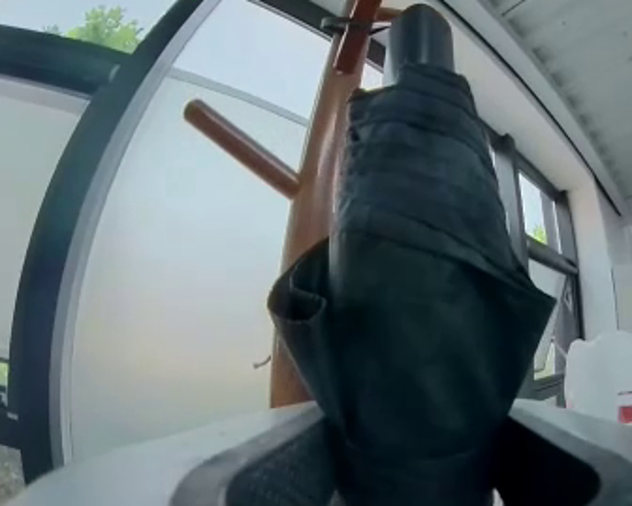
Prompt: Where along the depth axis is the point at (589, 333), counting from the camera? In m, please. Number only.
Response: 1.267

Prompt: Where along the depth axis is the point at (262, 66), counting from the camera? In m, please. Number only.
Response: 0.927

Prompt: Where along the depth axis is the point at (516, 202), counting from the camera? In m, please. Number only.
Response: 1.204

Prompt: Where along the depth axis is the point at (520, 236), counting from the camera? In m, please. Number only.
Response: 1.156

Prompt: Where along the depth axis is the point at (388, 268), counting from the camera? In m, please. Number only.
Response: 0.081

Prompt: Where along the depth axis is the point at (183, 239), counting from the camera? In m, please. Number only.
Response: 0.731

Prompt: Tell me how far it is between the point at (198, 32) and the point at (388, 268). In m, please. Number only.
Response: 1.157

Prompt: How far is the point at (262, 66) located from the point at (183, 239)? In m, please. Number only.
Response: 0.651

